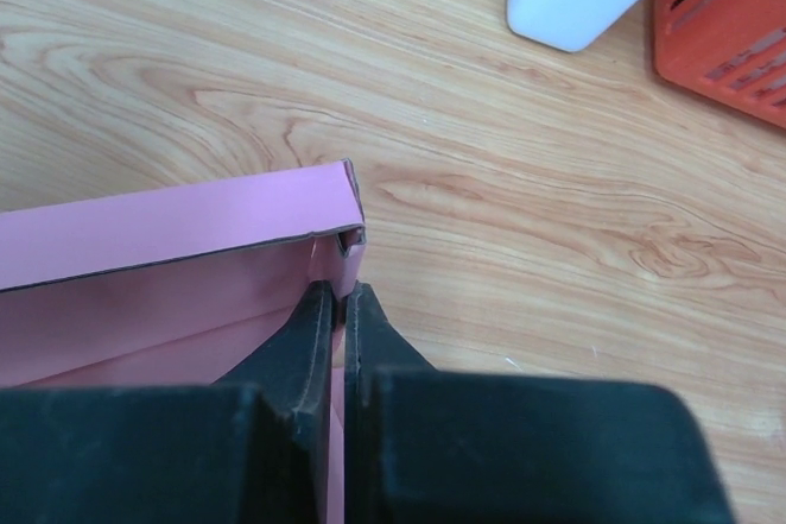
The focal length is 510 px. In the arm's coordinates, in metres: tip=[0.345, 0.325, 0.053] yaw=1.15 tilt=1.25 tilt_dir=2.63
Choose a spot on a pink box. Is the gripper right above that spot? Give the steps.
Pink box: at (126, 289)
Going straight down, the gripper lands at: (316, 299)
Error right in the picture ≈ -0.051 m
Error up in the picture ≈ -0.001 m
Picture right, in the arm's axes = (cos(yaw), sin(yaw)) = (cos(1.15), sin(1.15)) = (0.408, 0.913)
Picture up, in the arm's axes = (-sin(yaw), cos(yaw)) = (-0.913, 0.408)
Move = error right × picture right + error up × picture up = -0.051 × (0.408, 0.913) + (-0.001) × (-0.913, 0.408) = (-0.020, -0.047) m
Goal = tip + move = (0.345, 0.325) + (-0.020, -0.047) = (0.325, 0.278) m
Distance to move = √((-0.020)² + (-0.047)²) = 0.051 m
Lined up (within 0.02 m)? 0.051 ≥ 0.02, so no
